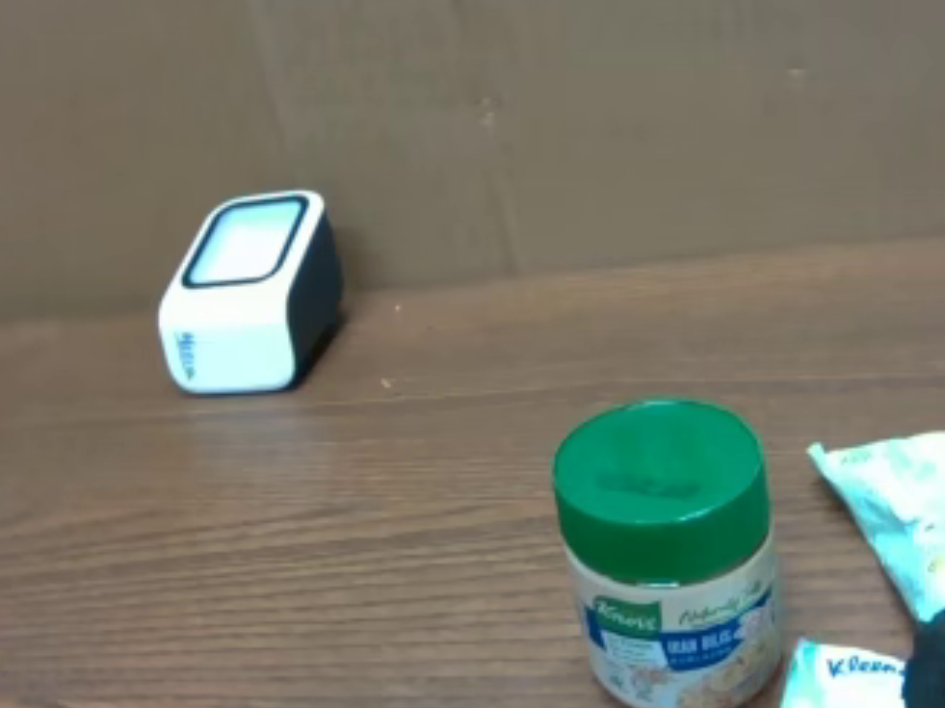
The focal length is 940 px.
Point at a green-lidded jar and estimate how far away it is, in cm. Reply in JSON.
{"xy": [657, 469], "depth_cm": 28.5}
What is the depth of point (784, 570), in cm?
35.2
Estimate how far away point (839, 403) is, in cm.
44.0
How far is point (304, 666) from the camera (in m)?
0.361
